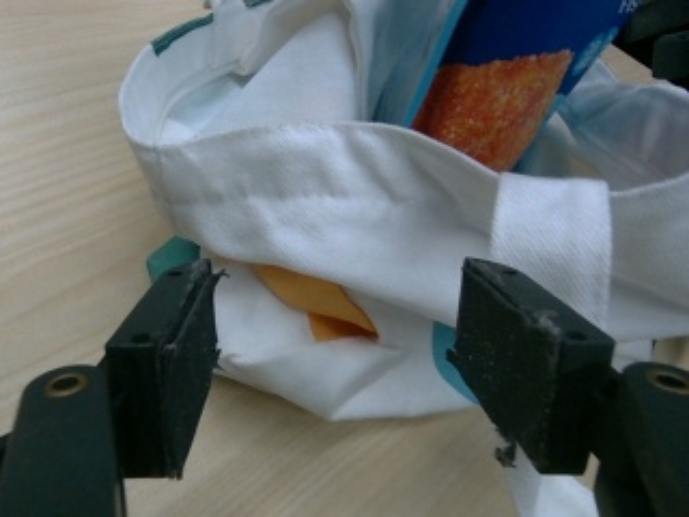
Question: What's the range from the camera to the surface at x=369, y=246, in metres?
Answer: 0.153 metres

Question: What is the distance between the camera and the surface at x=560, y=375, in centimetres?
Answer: 7.4 centimetres

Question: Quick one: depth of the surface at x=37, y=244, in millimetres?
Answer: 178 millimetres

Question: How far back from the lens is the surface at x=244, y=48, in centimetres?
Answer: 23.0 centimetres

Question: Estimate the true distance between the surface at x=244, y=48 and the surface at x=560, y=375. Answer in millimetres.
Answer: 216 millimetres

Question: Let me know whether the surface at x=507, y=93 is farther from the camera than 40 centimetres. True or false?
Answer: false

